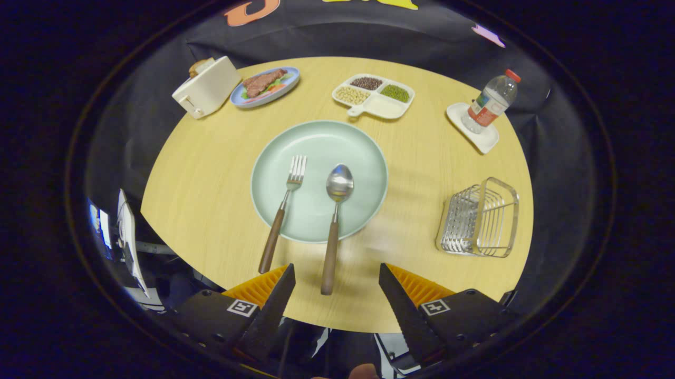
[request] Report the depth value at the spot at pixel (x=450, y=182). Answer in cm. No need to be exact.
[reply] The spot at pixel (x=450, y=182) sits about 25 cm away.
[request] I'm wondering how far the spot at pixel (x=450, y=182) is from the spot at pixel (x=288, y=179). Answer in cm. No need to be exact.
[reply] 27 cm or so.
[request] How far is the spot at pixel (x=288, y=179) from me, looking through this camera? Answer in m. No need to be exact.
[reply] The depth is 0.25 m.
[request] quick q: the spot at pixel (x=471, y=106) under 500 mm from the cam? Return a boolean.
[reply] true
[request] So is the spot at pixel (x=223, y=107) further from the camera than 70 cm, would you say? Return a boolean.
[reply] false
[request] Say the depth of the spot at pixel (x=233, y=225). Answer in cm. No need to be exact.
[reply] Approximately 24 cm.
